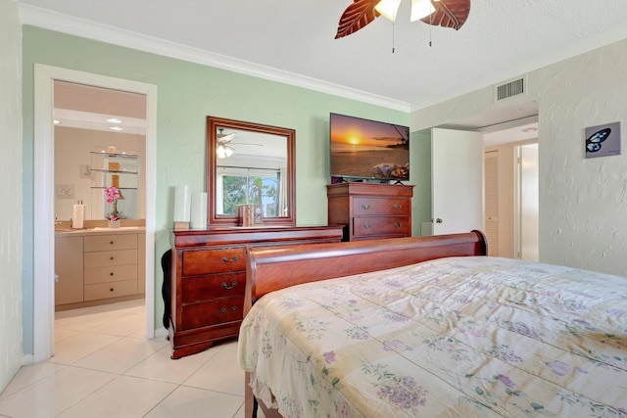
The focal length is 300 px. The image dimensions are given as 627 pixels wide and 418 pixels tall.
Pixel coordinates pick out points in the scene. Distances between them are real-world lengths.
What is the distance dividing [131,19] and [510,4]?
8.59ft

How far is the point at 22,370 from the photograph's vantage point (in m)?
1.98

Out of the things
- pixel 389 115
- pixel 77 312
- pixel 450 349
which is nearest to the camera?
pixel 450 349

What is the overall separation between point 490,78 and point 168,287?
3.66 m

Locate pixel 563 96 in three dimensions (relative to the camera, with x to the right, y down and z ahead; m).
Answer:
(2.16, -0.97, 2.55)

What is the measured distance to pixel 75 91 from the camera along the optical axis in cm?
292

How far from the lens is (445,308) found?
1057mm

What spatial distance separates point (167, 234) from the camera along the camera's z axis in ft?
8.18

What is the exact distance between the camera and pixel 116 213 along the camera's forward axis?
3.75m

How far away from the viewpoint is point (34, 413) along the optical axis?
1.57 meters

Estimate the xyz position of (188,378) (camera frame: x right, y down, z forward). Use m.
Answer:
(-0.80, 1.08, 1.89)

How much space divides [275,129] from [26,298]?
2335 millimetres

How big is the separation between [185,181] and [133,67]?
0.98m

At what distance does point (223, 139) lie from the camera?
8.97ft

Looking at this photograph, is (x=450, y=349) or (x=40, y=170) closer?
(x=450, y=349)

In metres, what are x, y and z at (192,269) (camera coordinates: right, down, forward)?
(-0.88, 0.44, 2.15)

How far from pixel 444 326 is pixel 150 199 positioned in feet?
7.62

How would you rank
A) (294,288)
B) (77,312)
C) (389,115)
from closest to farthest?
(294,288), (77,312), (389,115)

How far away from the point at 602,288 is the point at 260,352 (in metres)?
1.51

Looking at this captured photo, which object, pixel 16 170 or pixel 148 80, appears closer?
pixel 16 170

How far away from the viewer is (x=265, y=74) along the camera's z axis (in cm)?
289

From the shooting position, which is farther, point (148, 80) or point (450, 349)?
point (148, 80)

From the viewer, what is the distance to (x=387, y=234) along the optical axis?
3.19 metres
